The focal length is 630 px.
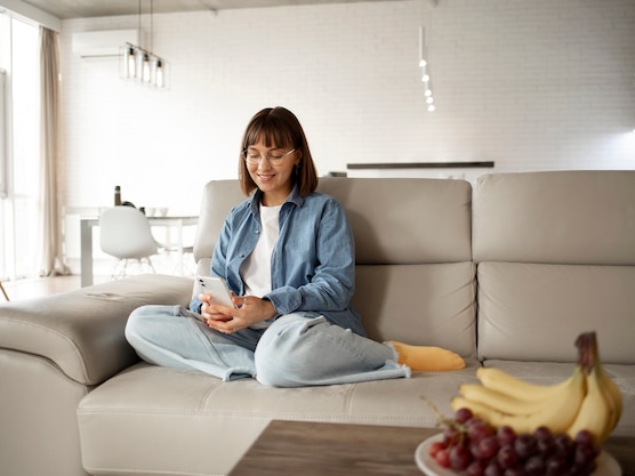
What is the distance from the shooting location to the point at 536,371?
1.74 metres

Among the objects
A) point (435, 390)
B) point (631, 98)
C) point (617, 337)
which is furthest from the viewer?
point (631, 98)

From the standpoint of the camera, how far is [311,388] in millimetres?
1558

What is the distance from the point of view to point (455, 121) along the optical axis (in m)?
7.09

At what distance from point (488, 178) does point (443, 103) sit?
519 centimetres

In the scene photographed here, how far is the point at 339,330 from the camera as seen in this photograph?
1644 mm

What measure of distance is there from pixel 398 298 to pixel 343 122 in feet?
17.8

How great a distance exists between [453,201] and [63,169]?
6.73 meters

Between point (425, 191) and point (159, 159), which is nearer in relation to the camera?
point (425, 191)

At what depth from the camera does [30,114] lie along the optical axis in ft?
24.9

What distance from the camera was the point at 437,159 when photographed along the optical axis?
7.17m

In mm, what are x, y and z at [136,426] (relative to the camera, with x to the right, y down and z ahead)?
(-428, 446, 1505)

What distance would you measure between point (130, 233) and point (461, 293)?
3.77 meters

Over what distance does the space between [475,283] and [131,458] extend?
120cm

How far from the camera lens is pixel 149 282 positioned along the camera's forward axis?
225 cm

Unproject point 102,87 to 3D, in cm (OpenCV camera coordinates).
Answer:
(-262, -183, 773)

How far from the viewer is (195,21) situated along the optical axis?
753 centimetres

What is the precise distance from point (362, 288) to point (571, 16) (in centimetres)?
603

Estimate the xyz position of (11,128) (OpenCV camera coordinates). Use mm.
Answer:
(-3439, -1234, 7170)

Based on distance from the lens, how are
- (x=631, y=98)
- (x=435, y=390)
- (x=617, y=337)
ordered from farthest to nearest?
(x=631, y=98)
(x=617, y=337)
(x=435, y=390)

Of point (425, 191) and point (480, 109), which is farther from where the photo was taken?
point (480, 109)

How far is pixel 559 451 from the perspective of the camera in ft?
2.56

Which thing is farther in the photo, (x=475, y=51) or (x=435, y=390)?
(x=475, y=51)
